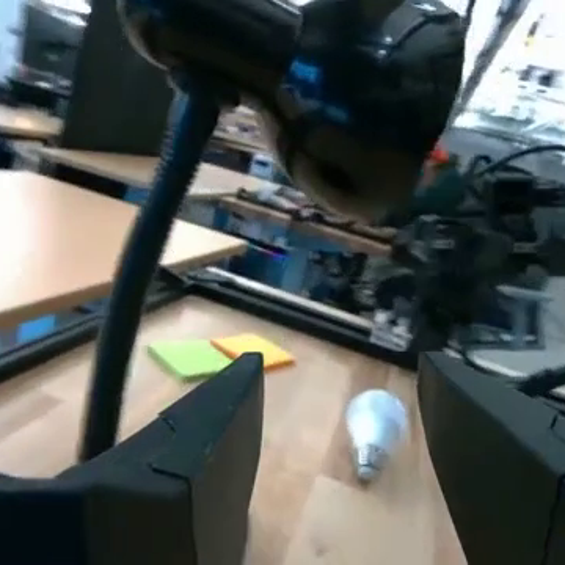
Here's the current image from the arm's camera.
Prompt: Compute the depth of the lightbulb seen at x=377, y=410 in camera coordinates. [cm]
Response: From the viewpoint of this photo, the lightbulb seen at x=377, y=410 is 46.3 cm away.

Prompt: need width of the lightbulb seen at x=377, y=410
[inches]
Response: The lightbulb seen at x=377, y=410 has a width of 2.0 in.

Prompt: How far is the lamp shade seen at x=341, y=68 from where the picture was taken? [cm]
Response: The lamp shade seen at x=341, y=68 appears at a camera distance of 23.5 cm.

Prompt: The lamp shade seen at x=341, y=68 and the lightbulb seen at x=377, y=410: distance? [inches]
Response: A straight line from the lamp shade seen at x=341, y=68 to the lightbulb seen at x=377, y=410 would be 12.5 in long.

